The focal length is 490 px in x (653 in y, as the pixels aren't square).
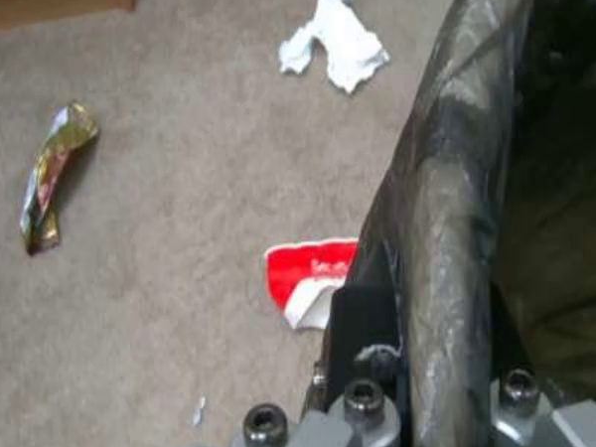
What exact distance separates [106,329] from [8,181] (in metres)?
0.264

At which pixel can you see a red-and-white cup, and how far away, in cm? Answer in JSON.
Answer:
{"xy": [311, 277], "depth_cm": 53.6}

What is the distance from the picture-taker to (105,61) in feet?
2.778

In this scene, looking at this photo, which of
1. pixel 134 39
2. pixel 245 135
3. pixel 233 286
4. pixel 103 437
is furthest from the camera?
pixel 134 39

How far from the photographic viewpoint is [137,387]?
21.00 inches

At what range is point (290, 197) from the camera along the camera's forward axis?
655 millimetres

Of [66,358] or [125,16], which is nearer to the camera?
[66,358]

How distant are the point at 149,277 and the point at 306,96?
12.17 inches

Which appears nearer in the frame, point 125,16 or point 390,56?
point 390,56

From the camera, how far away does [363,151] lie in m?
0.687

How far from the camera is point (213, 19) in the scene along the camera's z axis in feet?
2.896

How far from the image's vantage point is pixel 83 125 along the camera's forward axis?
2.382ft

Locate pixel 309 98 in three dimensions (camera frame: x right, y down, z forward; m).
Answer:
(0.020, -0.139, 0.755)

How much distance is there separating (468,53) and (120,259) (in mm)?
562

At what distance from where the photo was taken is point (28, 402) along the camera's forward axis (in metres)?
0.537

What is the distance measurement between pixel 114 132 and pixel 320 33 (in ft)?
1.091

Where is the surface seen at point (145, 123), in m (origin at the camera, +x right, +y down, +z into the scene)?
(-0.221, -0.108, 0.756)

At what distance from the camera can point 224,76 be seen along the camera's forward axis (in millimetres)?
798
